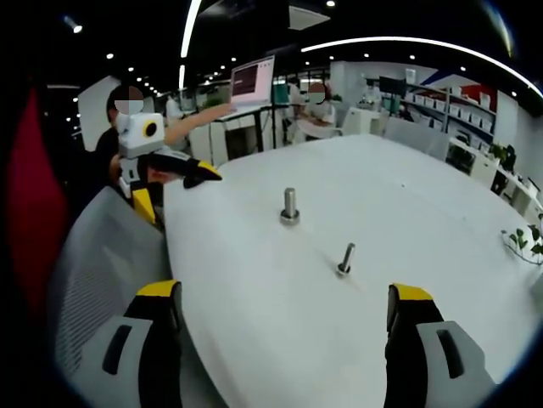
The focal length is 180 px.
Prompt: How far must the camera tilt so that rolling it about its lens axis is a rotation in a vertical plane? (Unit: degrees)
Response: 34 deg

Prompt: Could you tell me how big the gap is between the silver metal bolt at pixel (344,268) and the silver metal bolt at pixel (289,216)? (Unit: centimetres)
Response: 11.9 cm

